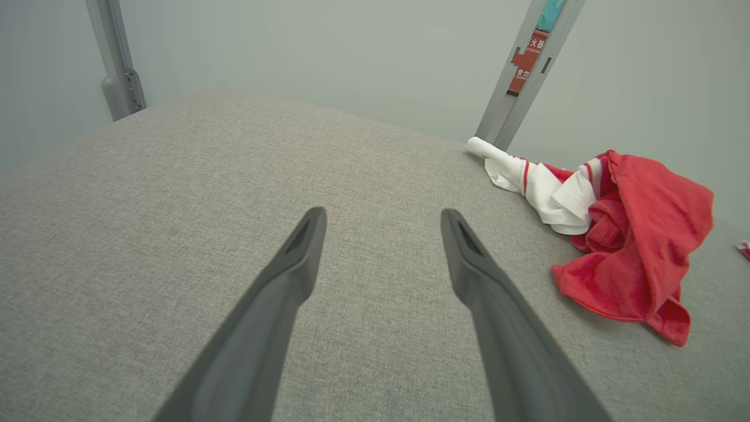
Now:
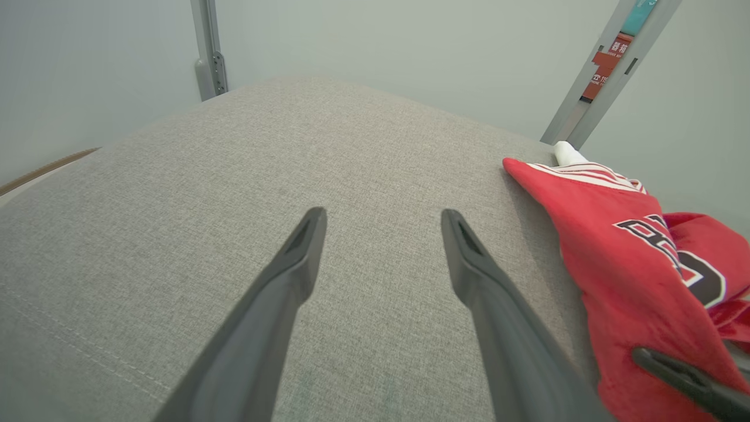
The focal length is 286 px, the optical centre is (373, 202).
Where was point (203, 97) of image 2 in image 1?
[115, 117]
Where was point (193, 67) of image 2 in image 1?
[100, 86]
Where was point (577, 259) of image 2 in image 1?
hidden
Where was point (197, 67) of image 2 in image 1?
[105, 86]
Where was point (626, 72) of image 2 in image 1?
[542, 71]
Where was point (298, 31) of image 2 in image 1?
[218, 42]
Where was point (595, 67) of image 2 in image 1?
[515, 67]
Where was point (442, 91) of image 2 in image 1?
[374, 97]
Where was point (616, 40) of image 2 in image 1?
[533, 37]
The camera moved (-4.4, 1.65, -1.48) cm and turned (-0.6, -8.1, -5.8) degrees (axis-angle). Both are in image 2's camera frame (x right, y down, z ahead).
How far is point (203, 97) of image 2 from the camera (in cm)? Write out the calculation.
In image 1: (115, 117)
Lens distortion: too large to triangulate
Estimated depth ~ 80.3 cm
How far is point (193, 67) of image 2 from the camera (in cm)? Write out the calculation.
In image 1: (100, 86)
Lens distortion: too large to triangulate
Estimated depth ~ 74.0 cm
